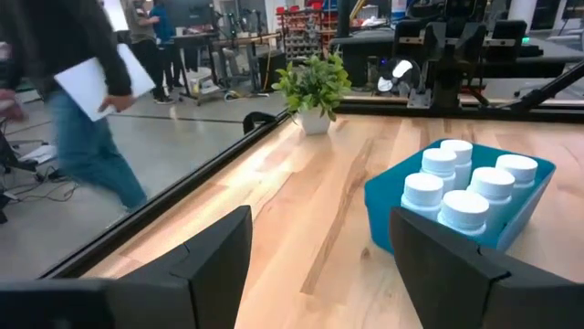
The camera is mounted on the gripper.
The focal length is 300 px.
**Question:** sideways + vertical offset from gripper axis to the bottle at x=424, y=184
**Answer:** 4.1 inches right / 1.8 inches down

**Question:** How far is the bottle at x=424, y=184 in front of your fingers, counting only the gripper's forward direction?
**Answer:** 5.6 inches

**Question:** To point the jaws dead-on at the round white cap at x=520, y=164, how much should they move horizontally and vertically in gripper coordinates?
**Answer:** 8.3 inches right / 1.6 inches down

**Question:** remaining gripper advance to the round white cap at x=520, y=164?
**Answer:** 6.9 inches

